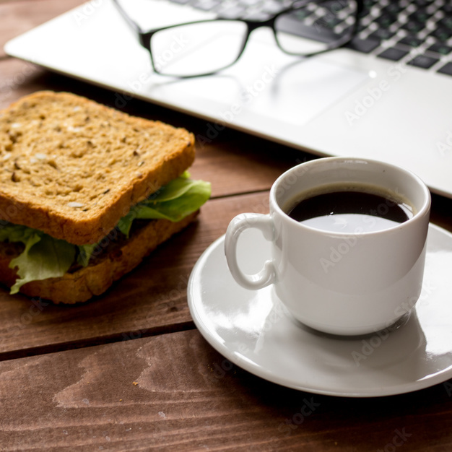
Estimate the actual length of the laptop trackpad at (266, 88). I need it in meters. 0.120 m.
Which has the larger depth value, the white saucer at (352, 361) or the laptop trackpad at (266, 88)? The laptop trackpad.
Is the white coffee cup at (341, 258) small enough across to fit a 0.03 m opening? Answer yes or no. No.
